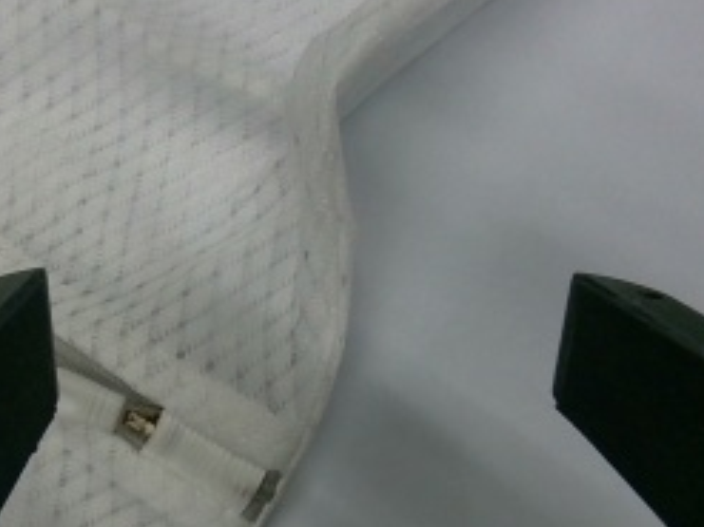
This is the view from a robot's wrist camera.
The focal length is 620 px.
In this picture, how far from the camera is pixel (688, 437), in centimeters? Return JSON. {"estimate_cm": 7.8}
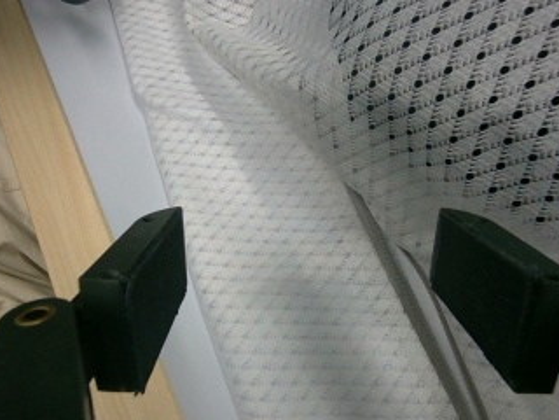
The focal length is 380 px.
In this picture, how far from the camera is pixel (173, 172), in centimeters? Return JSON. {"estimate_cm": 18.4}
